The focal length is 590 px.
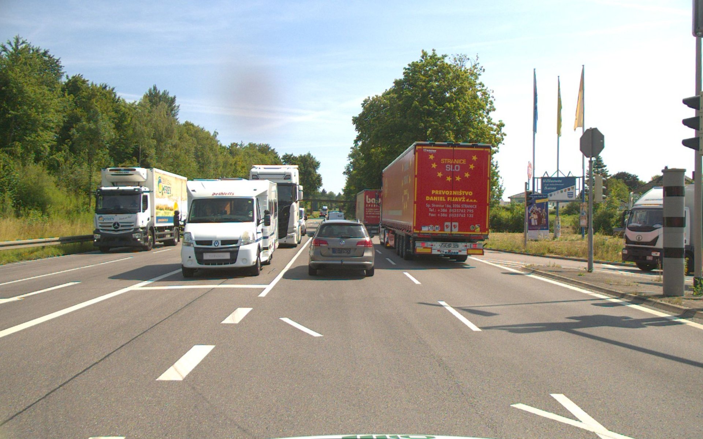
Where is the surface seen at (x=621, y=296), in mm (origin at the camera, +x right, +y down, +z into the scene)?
(5621, 1622, 12569)

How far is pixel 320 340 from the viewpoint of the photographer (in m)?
7.60

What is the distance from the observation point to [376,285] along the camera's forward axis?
47.1ft

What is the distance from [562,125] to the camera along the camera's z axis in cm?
4355

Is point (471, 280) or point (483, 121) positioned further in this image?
point (483, 121)

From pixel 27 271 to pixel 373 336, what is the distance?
16.0 meters

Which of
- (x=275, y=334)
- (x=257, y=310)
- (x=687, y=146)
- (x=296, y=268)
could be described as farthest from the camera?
(x=296, y=268)

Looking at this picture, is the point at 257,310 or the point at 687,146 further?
the point at 687,146

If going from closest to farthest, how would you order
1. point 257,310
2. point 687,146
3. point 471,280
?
point 257,310 < point 687,146 < point 471,280

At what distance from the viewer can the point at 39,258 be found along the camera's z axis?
25013mm

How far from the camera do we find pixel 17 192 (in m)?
44.7

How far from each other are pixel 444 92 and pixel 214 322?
5157cm

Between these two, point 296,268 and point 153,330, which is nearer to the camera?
point 153,330

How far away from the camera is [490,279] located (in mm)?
16091

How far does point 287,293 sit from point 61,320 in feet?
14.5

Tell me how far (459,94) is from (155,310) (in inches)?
2046

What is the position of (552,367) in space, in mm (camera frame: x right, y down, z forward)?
(2133, 1585, 6471)

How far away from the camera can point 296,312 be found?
986cm

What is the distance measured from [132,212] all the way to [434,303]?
69.4 ft

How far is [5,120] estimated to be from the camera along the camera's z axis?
1997 inches

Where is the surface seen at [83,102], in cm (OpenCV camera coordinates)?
(-2952, -1170, 6375)

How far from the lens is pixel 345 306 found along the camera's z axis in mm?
10673

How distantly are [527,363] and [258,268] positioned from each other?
9.95 m
